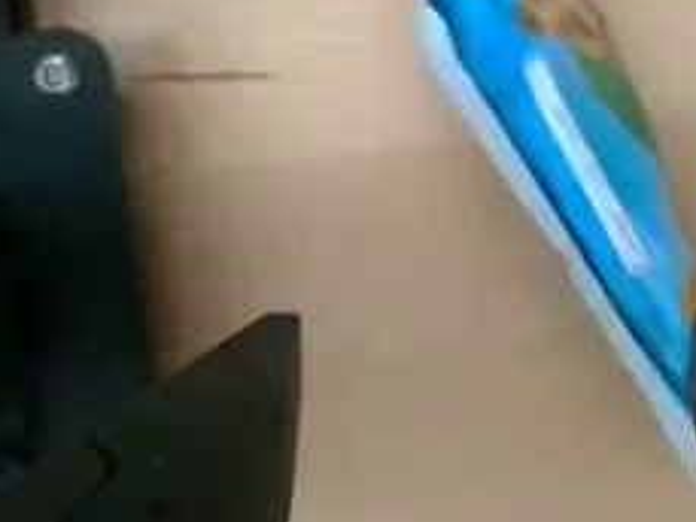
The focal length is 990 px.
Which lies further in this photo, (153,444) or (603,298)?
(603,298)

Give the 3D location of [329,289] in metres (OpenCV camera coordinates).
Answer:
(-0.004, 0.006, 0.233)

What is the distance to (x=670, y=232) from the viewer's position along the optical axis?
0.193m

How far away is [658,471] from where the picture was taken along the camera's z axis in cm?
22.3

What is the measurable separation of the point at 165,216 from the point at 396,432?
75 mm

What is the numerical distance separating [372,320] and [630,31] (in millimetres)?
88

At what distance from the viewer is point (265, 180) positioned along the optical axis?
0.232 metres

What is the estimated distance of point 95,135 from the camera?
213mm

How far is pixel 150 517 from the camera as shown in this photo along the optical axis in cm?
7.2

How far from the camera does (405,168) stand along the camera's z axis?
0.225 metres

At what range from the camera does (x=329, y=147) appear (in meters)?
0.228

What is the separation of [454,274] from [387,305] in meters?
0.017

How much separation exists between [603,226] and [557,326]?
0.040 meters

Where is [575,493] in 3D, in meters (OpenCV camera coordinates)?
(0.052, 0.053, 0.227)

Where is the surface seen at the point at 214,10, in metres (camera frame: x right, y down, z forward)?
(-0.031, -0.059, 0.229)

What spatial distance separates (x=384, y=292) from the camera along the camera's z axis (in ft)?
0.755

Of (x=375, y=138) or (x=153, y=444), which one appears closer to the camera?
(x=153, y=444)

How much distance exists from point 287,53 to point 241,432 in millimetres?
155

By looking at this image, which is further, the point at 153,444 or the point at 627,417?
the point at 627,417

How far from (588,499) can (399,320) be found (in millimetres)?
59

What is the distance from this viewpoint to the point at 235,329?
0.316 ft
